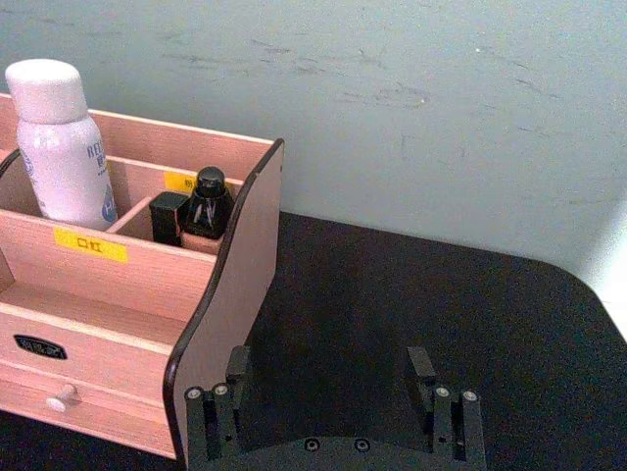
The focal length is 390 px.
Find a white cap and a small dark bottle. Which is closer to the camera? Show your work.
White cap: pixel (44, 85), depth ≈ 20.4 cm
Small dark bottle: pixel (210, 201), depth ≈ 23.4 cm
Depths: 20.4 < 23.4
Closer to the camera: white cap
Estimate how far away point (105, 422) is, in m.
0.240
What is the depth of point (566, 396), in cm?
30.3
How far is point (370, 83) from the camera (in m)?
0.383
